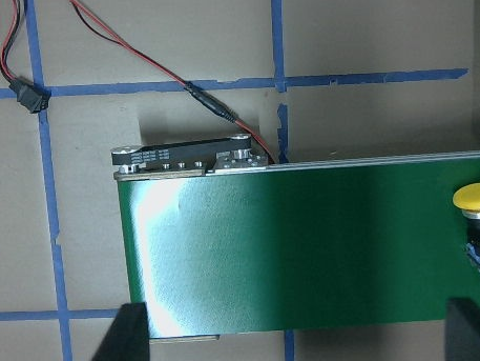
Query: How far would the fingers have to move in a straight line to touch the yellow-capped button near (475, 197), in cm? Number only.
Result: 31.4
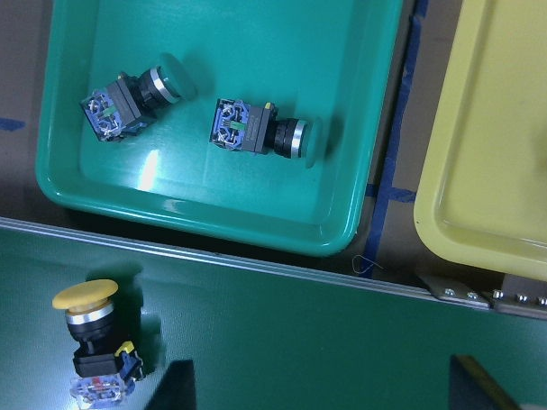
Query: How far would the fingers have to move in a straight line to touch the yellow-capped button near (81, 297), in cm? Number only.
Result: 16.8
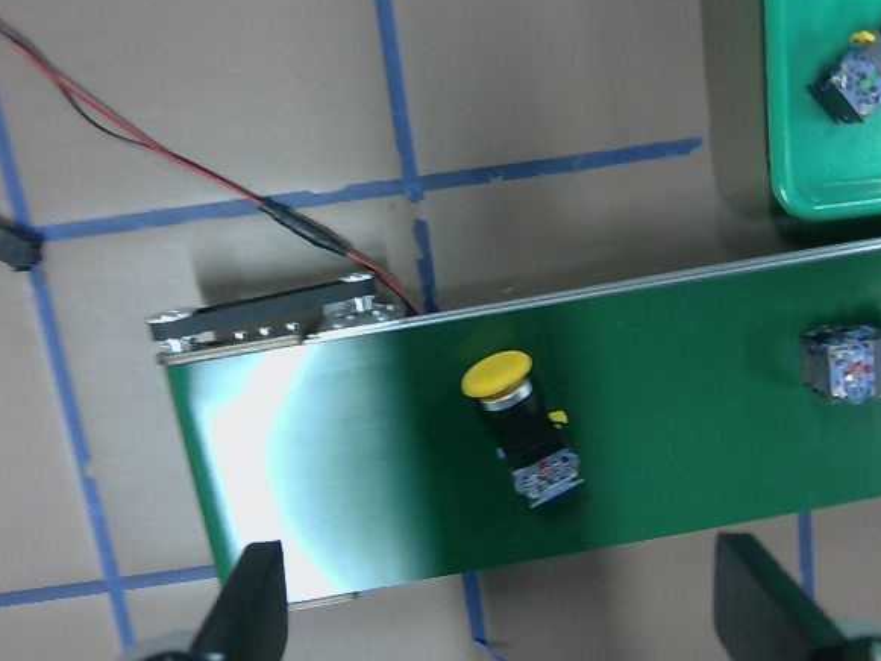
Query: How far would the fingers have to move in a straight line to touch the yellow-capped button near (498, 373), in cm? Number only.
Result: 22.3
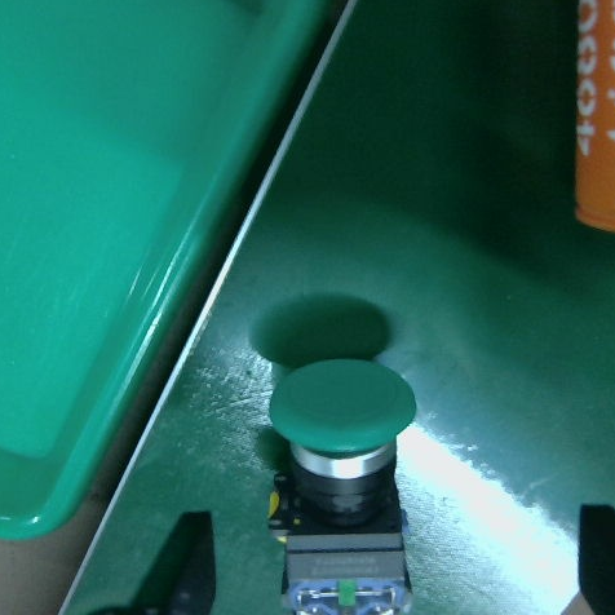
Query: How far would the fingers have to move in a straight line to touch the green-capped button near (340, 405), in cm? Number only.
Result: 3.6
